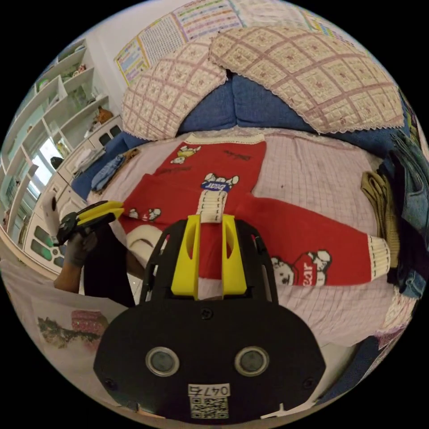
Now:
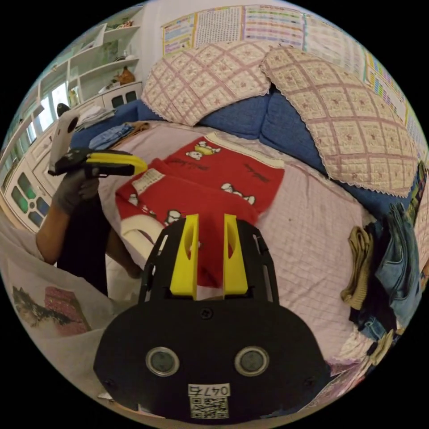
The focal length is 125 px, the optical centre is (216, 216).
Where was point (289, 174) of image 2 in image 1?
[273, 144]
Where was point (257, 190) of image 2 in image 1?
[240, 169]
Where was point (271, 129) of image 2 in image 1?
[244, 110]
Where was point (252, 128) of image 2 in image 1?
[226, 117]
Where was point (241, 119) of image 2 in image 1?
[213, 113]
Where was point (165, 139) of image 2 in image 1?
[152, 157]
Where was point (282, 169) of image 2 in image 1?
[263, 142]
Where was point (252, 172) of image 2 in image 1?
[233, 155]
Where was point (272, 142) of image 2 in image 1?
[250, 121]
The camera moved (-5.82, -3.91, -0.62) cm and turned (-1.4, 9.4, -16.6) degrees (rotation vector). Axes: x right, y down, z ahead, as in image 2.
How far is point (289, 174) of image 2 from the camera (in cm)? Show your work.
Same point in image 1: (273, 144)
Lens distortion: too large to triangulate
Estimated depth ~ 34.5 cm
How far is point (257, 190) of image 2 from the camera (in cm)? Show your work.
Same point in image 1: (240, 169)
Lens distortion: small
Without the rotation = (240, 169) rotated by (1.4, -9.4, 16.6) degrees = (232, 173)
Parallax in x = 232 - 257 = -25 px
Pixels from centre = 232 - 216 = 16 px
Depth = (focal length * move right - pixels from centre * move ahead) / parallax = (125 * (-5.82) - 16 * (-0.62)) / (-25) = (-727.5 - (-9.92)) / (-25) = -717.58 / (-25) = 28.7 cm
